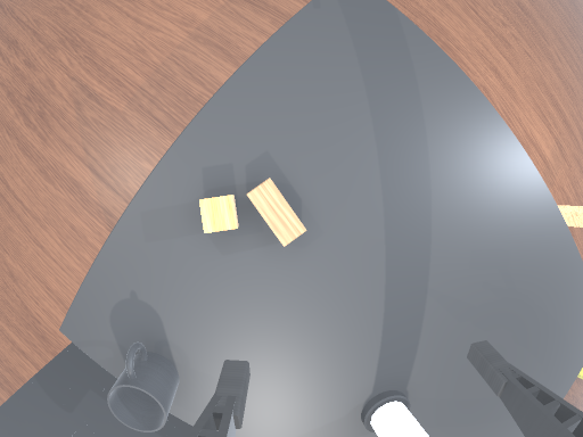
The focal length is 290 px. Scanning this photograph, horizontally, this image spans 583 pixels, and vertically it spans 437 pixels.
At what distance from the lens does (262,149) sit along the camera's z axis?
0.376 meters

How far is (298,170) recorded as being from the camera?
0.384m

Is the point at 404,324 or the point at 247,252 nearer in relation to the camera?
the point at 247,252

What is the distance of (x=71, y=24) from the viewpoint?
32.34 inches

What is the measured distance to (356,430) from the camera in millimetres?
426

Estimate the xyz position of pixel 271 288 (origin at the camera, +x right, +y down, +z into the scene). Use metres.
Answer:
(-0.027, 0.095, 0.388)

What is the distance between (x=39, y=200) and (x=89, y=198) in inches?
10.38

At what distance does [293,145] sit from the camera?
381 millimetres

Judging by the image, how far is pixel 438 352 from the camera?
43.8 centimetres

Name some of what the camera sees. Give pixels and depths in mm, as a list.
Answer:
- mug [147,379]: 304 mm
- cube [219,214]: 334 mm
- block [276,212]: 345 mm

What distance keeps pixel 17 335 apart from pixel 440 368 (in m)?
1.624

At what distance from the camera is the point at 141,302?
36.3cm

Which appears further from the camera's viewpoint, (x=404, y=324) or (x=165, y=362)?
(x=404, y=324)

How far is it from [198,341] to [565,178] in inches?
80.88

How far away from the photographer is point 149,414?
0.319 m

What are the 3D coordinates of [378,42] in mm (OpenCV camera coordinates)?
(137, -276, 389)

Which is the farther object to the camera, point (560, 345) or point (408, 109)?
point (560, 345)

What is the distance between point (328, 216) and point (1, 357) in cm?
174.4
